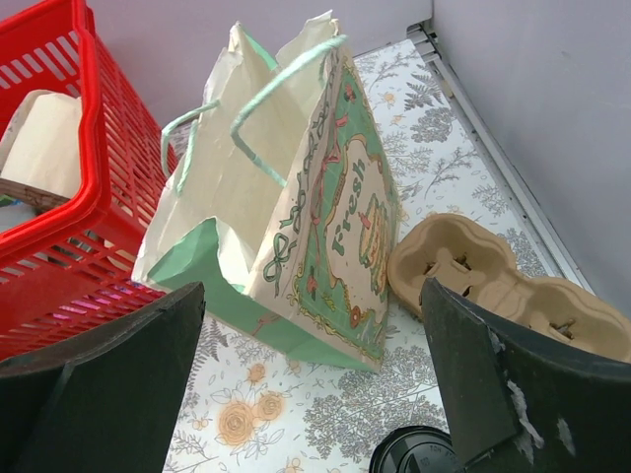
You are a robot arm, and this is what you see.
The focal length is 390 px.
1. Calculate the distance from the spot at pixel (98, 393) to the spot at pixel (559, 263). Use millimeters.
~455 mm
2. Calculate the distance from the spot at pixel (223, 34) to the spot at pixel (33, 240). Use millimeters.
~411 mm
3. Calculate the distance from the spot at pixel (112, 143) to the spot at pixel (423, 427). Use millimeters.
~390 mm
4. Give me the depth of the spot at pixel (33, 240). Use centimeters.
~28.4 cm
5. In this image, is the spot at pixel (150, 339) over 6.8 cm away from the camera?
yes
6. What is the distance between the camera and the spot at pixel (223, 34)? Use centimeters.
~55.7 cm
